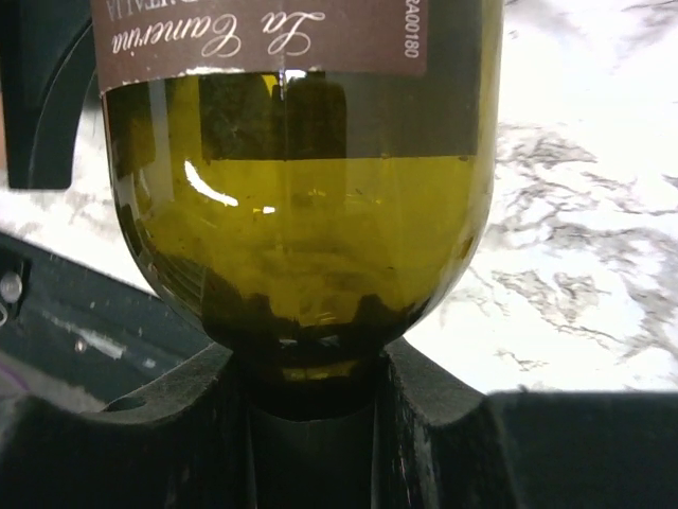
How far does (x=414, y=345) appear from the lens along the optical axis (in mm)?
350

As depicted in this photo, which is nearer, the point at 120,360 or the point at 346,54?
the point at 346,54

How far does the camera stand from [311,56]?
0.070 meters

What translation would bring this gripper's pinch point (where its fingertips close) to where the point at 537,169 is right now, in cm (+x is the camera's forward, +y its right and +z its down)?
(16.4, 14.2, -7.8)

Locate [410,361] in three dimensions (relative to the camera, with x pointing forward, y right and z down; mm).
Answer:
(97, 15, 22)

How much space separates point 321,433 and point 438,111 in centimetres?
7.2

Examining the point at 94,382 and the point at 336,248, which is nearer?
the point at 336,248

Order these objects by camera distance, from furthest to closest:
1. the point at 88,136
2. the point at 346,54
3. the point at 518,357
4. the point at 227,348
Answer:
1. the point at 88,136
2. the point at 518,357
3. the point at 227,348
4. the point at 346,54

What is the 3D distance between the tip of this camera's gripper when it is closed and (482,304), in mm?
215

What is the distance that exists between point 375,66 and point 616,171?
288 millimetres

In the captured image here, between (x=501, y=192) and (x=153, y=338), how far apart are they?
0.327 metres

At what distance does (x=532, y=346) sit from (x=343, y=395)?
0.264 m

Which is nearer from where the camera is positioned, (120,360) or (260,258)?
(260,258)

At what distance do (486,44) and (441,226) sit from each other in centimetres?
3.5

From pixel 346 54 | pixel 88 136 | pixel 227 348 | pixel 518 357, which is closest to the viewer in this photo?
pixel 346 54

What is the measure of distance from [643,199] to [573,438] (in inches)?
12.70

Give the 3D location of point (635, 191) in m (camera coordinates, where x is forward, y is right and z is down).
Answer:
(0.297, 0.192, -0.041)

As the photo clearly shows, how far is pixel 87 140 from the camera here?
42.6 cm

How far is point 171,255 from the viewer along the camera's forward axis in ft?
0.278

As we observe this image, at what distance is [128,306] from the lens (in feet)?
1.406

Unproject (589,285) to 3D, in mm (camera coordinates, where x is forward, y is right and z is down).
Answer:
(310, 169, 21)

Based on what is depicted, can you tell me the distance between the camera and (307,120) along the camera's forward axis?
0.072 metres

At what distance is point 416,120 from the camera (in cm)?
7.7

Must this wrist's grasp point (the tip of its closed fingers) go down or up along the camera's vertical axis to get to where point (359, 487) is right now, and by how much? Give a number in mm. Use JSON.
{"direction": "down", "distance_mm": 37}

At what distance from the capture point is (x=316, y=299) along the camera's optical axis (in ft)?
0.267

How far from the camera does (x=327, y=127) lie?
73 mm

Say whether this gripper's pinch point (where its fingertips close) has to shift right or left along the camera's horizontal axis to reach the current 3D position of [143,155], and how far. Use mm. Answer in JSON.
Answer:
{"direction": "left", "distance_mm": 29}
